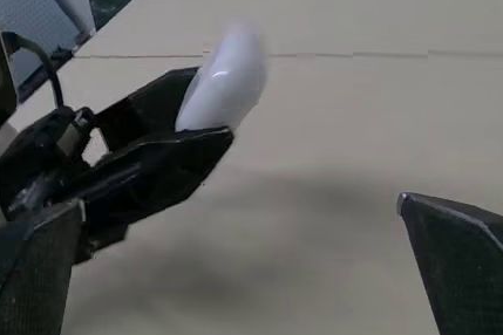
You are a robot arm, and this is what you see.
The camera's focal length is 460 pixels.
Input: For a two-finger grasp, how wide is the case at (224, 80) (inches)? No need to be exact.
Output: 1 in
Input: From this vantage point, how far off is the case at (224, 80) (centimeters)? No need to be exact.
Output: 16 cm
